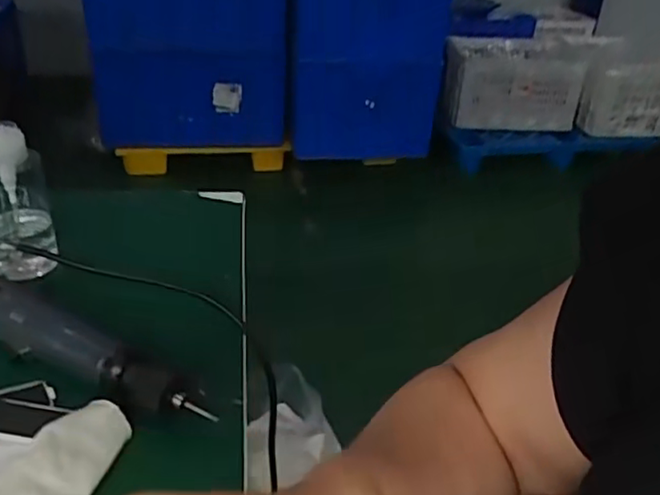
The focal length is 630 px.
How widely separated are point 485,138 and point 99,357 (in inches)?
90.31

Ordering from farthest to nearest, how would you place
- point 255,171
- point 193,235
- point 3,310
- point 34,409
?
point 255,171 → point 193,235 → point 3,310 → point 34,409

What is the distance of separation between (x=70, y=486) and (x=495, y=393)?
27.0cm

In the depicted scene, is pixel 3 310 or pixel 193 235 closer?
pixel 3 310

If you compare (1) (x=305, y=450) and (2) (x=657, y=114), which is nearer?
(1) (x=305, y=450)

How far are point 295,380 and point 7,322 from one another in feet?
1.953

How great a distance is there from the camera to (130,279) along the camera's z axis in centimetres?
55.9

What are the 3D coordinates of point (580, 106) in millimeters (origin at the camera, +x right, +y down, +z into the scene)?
(1032, -583, 2604)

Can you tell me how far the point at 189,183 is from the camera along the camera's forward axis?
2.412 metres

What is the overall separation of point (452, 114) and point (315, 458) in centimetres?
197.6

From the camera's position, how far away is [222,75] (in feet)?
7.995

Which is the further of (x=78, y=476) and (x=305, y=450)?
(x=305, y=450)

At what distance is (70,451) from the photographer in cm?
41.0

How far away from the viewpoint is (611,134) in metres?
2.630

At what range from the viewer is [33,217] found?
1.983 feet

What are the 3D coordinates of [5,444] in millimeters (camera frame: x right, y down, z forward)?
(-218, 133, 419)

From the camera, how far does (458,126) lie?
2.563 metres

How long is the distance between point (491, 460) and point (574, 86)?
2.613 meters

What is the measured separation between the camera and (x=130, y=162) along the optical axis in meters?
2.229

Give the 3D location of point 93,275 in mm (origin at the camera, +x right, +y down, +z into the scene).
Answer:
(-208, 25, 548)

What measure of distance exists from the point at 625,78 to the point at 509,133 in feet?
1.730

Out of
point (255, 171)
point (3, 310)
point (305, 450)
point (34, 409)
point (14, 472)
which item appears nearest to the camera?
point (14, 472)

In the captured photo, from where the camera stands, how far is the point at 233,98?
7.089 feet
